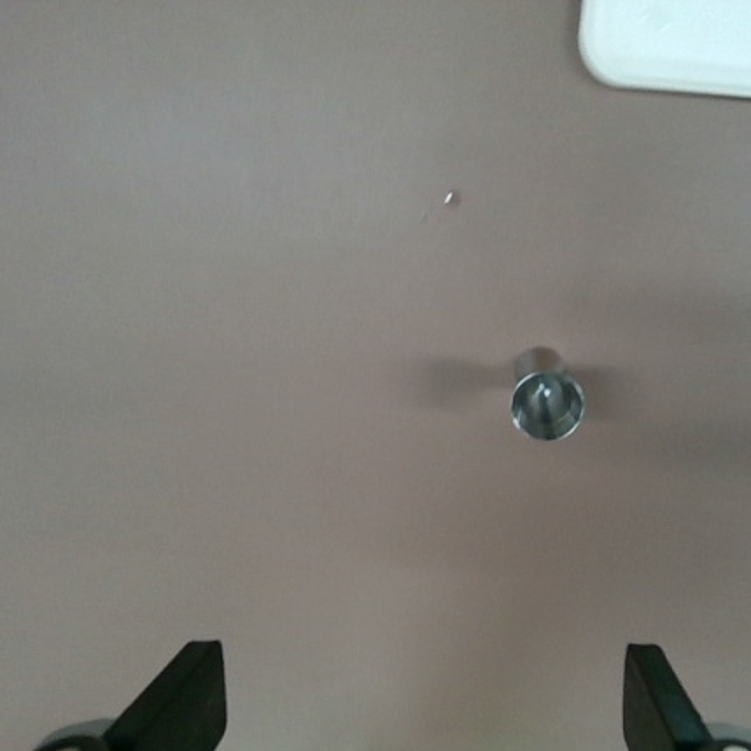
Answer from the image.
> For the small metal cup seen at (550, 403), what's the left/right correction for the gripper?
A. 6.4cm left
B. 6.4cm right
B
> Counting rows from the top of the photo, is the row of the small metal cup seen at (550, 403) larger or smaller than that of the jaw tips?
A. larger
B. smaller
B
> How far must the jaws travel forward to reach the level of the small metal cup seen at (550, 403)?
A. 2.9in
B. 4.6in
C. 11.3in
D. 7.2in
C
